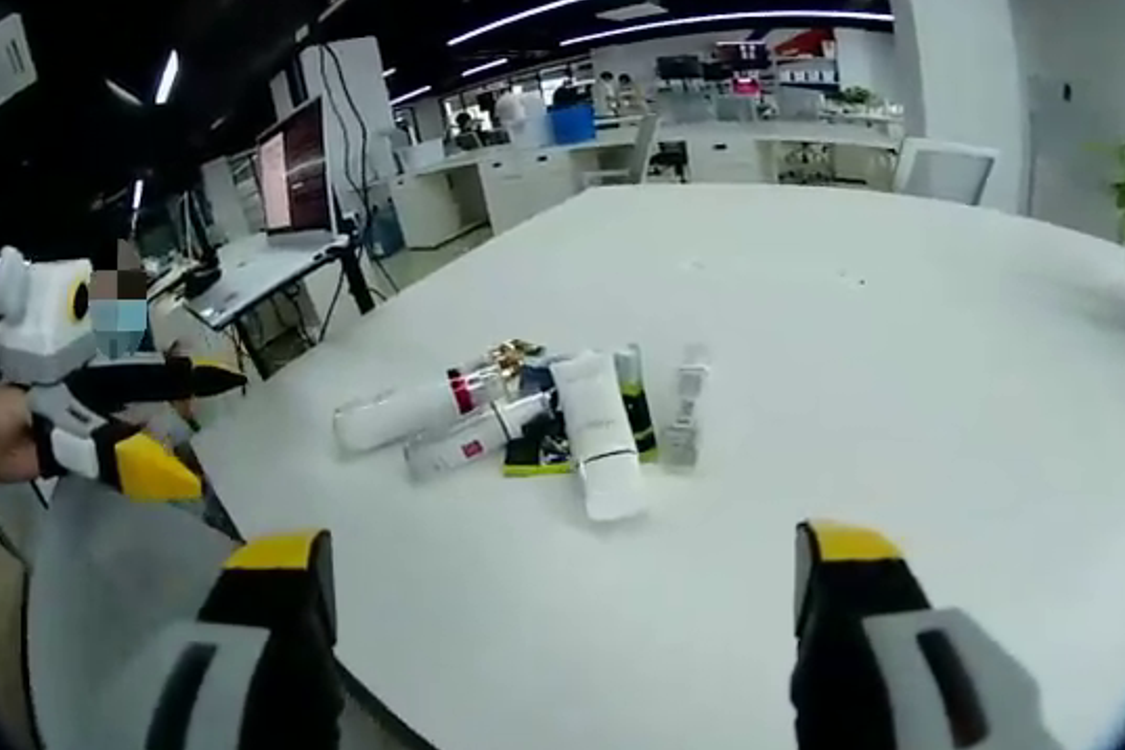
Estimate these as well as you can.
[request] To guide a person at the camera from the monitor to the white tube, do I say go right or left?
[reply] right
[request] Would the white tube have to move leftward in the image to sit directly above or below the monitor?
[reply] yes
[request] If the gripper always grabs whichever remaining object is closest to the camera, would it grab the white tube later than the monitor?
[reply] no
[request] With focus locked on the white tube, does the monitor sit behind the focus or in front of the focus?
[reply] behind the focus
